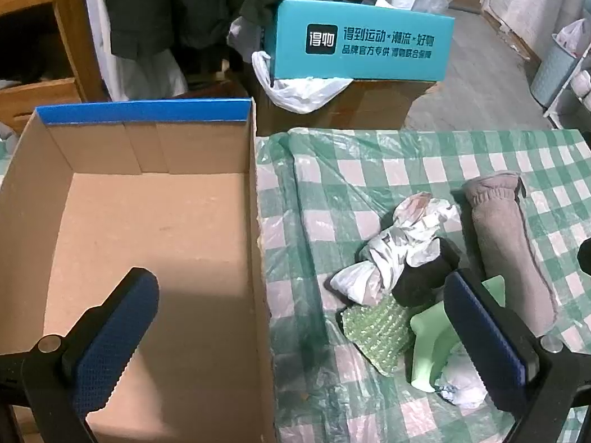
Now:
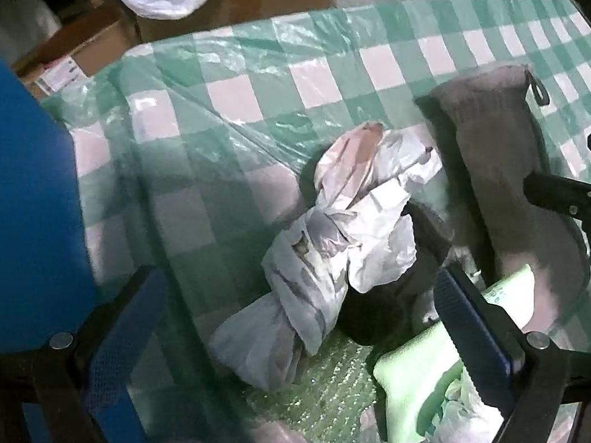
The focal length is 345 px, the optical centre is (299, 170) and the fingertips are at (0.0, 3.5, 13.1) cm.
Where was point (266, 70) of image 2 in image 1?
[370, 160]
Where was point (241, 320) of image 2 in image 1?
[352, 269]
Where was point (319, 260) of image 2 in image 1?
[394, 246]
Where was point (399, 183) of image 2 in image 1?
[436, 216]
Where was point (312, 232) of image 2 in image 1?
[392, 234]
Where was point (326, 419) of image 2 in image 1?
[380, 346]
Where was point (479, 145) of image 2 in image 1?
[485, 217]
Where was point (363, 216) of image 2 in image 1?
[417, 230]
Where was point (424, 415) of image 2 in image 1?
[434, 372]
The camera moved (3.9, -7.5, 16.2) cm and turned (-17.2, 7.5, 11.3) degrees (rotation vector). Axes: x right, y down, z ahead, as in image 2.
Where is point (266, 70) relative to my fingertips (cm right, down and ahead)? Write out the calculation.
In image 1: (370, 160)
Lens distortion: small
Corrected for the turn = (370, 160) rotated by (17.2, -7.5, -11.3) degrees = (313, 44)
Parallax in x = 313 − 266 = 47 px
Pixels from centre = 313 − 299 = 14 px
Depth = (focal length × move right − pixels from centre × move ahead) ÷ parallax = (345 × 3.9 − 14 × 16.2) ÷ 47 = (1345.5 − 226.8) ÷ 47 = 1118.7 ÷ 47 = 23.8 cm
Right of the camera ≈ -2.3 cm
Down from the camera ≈ -7.1 cm
Offset = (right, down, depth) − fingertips = (-2.3, -7.1, 23.8) − (0.0, 3.5, 13.1) = (-2.3, -10.6, 10.7) cm
Is that point where the fingertips would close? no
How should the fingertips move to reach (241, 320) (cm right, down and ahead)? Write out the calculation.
In image 1: (352, 269)
Lens distortion: large, but it has little effect on this depth
Corrected for the turn = (352, 269) rotated by (17.2, -7.5, -11.3) degrees = (313, 156)
Parallax in y = 156 − 320 = -164 px
Pixels from centre = 156 − 170 = -14 px
Depth = (focal length × move down − pixels from centre × move ahead) ÷ parallax = (345 × (-7.5) − (-14) × 16.2) ÷ (-164) = (-2587.5 − (-226.8)) ÷ (-164) = -2360.7 ÷ (-164) = 14.4 cm
Right of the camera ≈ -2.6 cm
Down from the camera ≈ 6.8 cm
Offset = (right, down, depth) − fingertips = (-2.6, 6.8, 14.4) − (0.0, 3.5, 13.1) = (-2.6, 3.3, 1.3) cm
Is that point where the fingertips would close? no
